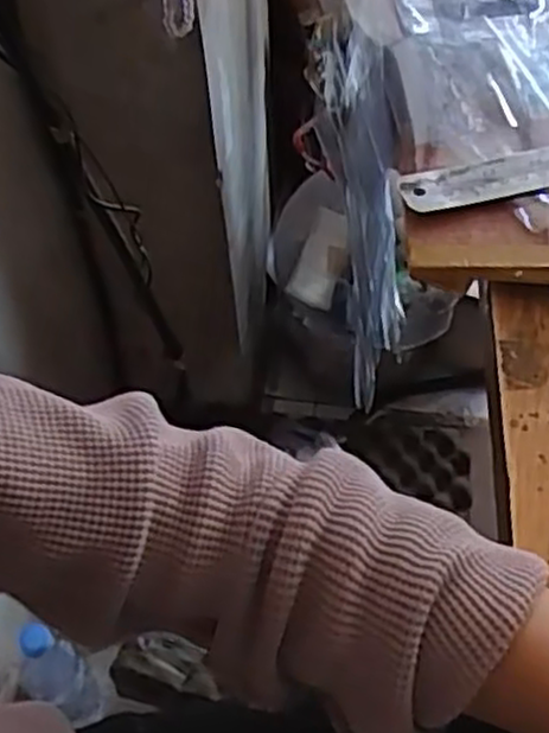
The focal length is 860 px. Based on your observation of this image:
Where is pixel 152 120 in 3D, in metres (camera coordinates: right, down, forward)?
(-0.134, -0.270, 0.925)

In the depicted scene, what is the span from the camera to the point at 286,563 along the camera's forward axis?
11.14 inches

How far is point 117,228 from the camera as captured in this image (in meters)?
0.868

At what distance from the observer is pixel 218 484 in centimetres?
29.7

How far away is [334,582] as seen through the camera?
10.95 inches

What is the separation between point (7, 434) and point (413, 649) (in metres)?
0.139

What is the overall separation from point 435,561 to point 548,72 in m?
0.302

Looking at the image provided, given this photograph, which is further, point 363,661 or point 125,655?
point 125,655

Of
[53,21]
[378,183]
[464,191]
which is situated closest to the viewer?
[464,191]

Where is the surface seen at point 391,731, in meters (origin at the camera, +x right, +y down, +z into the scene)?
(0.038, 0.117, 0.291)

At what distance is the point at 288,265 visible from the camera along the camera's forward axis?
129.5cm

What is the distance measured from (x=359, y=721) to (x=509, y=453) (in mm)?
122

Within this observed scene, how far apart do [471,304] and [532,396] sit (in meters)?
0.950

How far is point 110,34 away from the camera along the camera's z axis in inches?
32.66

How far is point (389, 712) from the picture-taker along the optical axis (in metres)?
0.287

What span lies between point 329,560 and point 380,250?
0.245 metres

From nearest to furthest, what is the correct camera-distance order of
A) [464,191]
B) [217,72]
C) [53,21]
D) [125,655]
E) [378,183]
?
1. [464,191]
2. [378,183]
3. [53,21]
4. [217,72]
5. [125,655]

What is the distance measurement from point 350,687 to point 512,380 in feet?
0.512

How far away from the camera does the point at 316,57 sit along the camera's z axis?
1.297 metres

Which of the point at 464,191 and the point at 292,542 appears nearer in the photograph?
the point at 292,542

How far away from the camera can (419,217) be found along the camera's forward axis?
40.5 cm

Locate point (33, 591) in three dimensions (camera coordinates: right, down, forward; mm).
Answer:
(-78, 72, 291)
